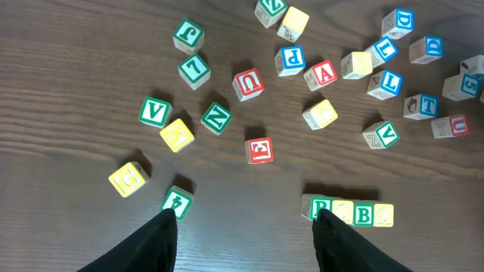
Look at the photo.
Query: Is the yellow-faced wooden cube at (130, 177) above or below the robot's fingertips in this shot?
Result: above
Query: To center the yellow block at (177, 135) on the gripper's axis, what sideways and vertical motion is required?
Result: 0.080 m left, then 0.057 m down
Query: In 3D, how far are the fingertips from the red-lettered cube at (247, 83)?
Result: 0.241 m
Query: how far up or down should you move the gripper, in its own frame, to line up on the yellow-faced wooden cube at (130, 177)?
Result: 0.095 m down
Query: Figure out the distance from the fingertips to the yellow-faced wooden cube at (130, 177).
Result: 0.228 m
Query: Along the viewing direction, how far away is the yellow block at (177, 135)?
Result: 0.294 m
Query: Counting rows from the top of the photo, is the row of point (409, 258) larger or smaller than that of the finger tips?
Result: larger
